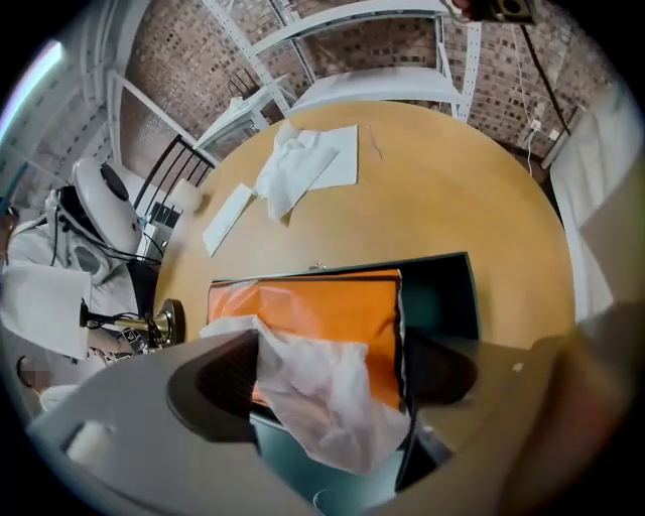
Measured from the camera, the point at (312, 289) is 8.6 cm away.
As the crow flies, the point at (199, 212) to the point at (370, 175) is 45.2 cm.
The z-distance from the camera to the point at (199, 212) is 35.4 cm.
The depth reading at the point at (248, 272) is 20.9 cm.
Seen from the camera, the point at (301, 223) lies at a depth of 20.0 cm.
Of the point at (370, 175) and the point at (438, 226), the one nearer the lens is the point at (438, 226).
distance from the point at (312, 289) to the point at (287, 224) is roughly 14.5 cm
